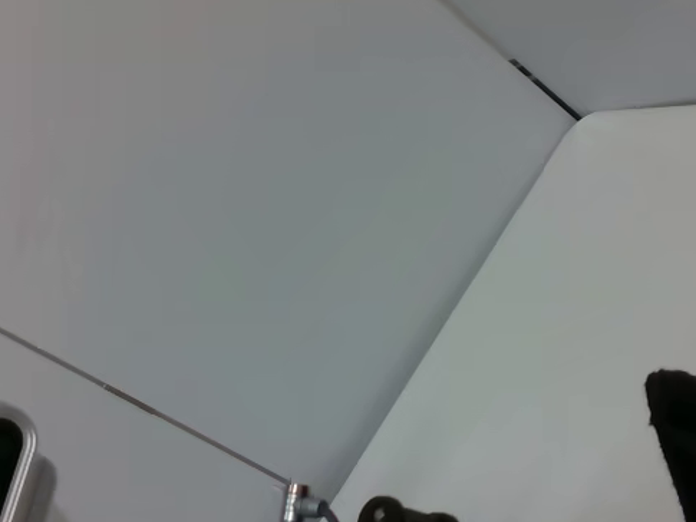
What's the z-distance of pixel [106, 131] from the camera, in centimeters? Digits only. 65.6
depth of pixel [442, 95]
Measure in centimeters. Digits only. 74.5
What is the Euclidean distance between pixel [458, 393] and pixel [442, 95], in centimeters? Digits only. 25.7
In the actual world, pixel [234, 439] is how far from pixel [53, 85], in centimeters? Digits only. 31.1
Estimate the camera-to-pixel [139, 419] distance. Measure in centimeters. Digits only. 69.5
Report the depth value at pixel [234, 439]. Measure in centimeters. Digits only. 72.4
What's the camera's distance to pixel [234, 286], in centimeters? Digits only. 70.6
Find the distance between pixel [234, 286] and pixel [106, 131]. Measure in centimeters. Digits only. 15.4
